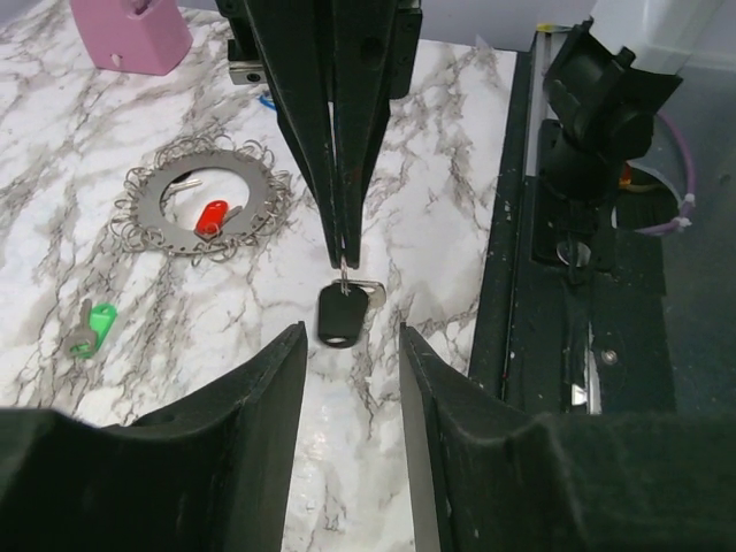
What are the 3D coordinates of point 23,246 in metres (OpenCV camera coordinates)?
(-0.321, -0.032, 0.411)

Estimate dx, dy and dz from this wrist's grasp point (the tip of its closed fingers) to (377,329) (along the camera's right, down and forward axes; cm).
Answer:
(1.2, 2.0, 21.6)

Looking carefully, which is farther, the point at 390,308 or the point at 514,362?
the point at 390,308

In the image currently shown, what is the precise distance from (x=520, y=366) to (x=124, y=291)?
334 millimetres

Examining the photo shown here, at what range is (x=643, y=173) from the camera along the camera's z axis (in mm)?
467

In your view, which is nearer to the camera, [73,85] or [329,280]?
[329,280]

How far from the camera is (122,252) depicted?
407mm

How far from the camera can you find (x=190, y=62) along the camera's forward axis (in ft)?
1.898

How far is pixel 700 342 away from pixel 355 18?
1.217 feet

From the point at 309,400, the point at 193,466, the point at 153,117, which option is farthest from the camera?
the point at 153,117

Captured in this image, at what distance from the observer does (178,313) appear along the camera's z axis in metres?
0.373

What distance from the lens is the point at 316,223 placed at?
427 millimetres

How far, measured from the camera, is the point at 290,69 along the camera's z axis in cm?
14.1

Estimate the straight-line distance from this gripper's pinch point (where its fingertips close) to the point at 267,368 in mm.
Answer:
48

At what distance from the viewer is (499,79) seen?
1.833 ft

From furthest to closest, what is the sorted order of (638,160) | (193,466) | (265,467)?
(638,160), (265,467), (193,466)

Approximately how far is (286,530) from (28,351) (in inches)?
9.89

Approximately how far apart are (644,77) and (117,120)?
52.6 cm

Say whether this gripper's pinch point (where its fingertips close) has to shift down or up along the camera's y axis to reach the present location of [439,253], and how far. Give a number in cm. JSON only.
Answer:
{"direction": "up", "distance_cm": 4.4}

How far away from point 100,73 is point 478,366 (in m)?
0.583

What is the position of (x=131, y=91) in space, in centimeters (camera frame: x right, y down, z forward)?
(-29.3, -23.2, 54.5)

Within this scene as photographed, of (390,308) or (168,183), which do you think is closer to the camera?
(390,308)

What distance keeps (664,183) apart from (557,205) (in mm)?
128

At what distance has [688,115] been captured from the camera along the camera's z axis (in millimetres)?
513

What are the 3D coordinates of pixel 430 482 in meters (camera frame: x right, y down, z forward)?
(0.010, 0.034, 0.075)

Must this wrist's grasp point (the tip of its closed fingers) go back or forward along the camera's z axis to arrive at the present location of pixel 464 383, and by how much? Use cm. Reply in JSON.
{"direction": "back", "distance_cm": 5.3}

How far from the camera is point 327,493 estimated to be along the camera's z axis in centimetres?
29.7
